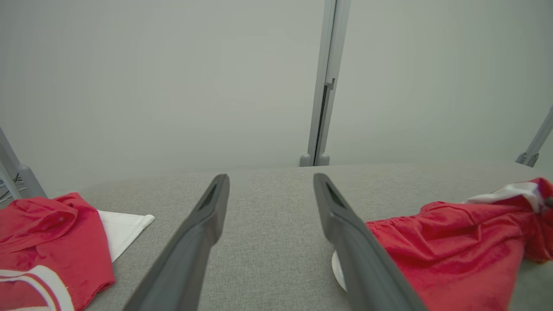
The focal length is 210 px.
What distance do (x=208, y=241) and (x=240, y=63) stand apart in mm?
631

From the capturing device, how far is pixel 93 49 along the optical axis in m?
0.541

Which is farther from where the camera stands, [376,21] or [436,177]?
[376,21]

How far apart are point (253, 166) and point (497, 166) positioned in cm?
68.7

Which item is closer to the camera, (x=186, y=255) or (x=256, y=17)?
(x=186, y=255)

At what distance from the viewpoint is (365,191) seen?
0.363m

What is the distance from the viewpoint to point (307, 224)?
0.950 ft

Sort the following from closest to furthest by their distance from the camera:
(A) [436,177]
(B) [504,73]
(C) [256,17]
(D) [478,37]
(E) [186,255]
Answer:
1. (E) [186,255]
2. (A) [436,177]
3. (C) [256,17]
4. (D) [478,37]
5. (B) [504,73]

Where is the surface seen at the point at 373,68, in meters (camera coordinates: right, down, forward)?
(0.310, -0.302, 0.666)

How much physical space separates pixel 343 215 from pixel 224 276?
192 millimetres

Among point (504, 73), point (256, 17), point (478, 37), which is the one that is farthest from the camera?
point (504, 73)

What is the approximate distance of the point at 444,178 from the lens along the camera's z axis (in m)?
0.419

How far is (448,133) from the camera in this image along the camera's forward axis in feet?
2.681

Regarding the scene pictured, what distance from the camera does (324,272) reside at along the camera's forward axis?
22.7 cm

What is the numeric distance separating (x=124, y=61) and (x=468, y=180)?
881 millimetres

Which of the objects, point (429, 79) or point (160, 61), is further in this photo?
point (429, 79)

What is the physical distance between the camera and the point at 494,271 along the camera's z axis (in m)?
0.179

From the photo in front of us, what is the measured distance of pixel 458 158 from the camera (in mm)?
884

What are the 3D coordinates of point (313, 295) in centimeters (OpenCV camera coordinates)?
(3.6, 13.0, 20.6)

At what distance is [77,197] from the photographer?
0.296 metres

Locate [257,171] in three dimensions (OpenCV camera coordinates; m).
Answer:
(-0.040, 0.016, 0.436)

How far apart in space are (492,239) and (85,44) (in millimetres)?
887

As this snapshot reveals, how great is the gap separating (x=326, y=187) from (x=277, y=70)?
24.26 inches
